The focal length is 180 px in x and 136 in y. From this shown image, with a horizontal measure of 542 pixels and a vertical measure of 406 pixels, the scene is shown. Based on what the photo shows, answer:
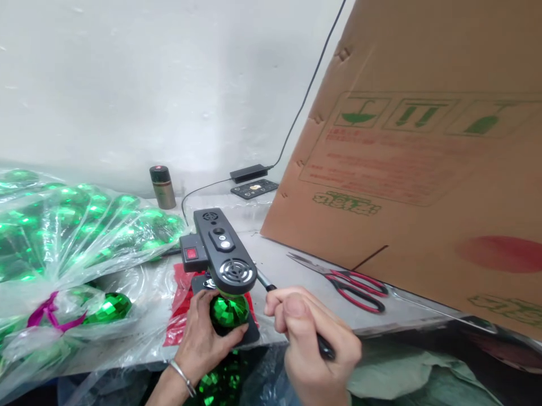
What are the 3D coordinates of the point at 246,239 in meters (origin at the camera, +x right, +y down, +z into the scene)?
(-0.074, 0.144, 0.535)

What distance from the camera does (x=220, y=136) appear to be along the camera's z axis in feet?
1.946

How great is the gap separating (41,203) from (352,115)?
1.961 ft

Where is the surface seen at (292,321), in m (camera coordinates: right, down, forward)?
(0.015, 0.117, 0.145)

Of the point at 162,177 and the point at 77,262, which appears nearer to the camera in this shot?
the point at 77,262

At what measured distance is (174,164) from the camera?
59.3 centimetres

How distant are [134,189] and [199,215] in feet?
1.802

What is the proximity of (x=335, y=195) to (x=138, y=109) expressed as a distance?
623 mm

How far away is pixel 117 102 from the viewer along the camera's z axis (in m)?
0.405

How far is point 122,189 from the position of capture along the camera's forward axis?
565 millimetres

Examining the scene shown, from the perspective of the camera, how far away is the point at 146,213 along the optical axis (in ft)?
1.167

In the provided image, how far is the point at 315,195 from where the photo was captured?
41.8 cm

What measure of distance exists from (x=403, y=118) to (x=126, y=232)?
0.508 metres

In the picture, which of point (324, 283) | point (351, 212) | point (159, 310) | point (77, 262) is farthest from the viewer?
point (324, 283)

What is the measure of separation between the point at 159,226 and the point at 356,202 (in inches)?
16.21

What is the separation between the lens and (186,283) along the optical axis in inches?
13.63

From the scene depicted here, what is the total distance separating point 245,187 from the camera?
54.9 centimetres

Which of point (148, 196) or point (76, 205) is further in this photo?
point (148, 196)

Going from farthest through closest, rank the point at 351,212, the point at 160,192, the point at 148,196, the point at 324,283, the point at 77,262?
the point at 148,196, the point at 160,192, the point at 324,283, the point at 351,212, the point at 77,262

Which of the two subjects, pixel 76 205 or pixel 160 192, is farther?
pixel 160 192

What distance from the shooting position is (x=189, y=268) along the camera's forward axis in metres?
0.202

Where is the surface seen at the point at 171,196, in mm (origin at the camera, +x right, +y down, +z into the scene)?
(-348, -34, 562)

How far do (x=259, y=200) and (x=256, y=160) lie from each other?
0.951 ft
